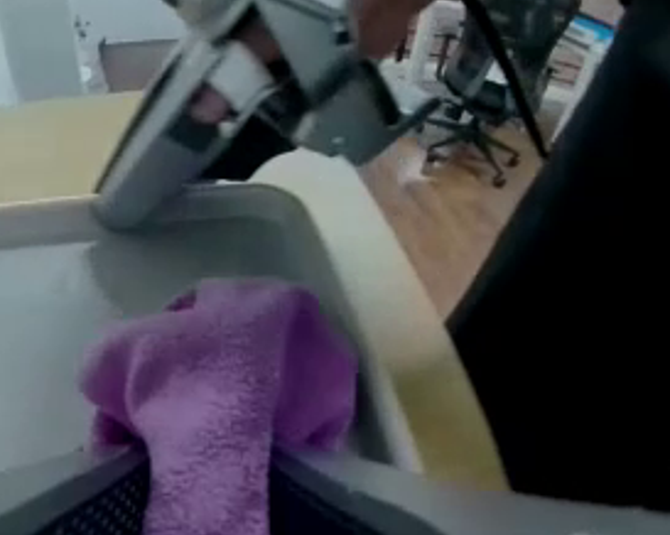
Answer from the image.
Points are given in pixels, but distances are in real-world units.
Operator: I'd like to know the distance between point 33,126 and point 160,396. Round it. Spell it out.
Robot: thirty-four centimetres
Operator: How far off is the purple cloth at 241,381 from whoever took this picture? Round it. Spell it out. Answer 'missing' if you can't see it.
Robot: ten centimetres
